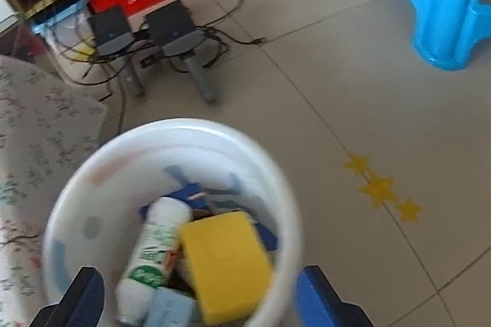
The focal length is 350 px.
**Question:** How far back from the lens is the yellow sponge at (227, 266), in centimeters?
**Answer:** About 26.3 cm.

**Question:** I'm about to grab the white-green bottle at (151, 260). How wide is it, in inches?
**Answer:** About 1.5 in.

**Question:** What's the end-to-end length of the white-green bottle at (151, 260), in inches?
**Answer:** About 4.6 in.

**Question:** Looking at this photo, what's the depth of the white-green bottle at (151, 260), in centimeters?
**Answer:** About 28.3 cm.

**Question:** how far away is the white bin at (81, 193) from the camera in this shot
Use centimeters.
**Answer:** About 27.1 cm.

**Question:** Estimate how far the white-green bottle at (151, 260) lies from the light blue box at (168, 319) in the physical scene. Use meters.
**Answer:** About 0.052 m.

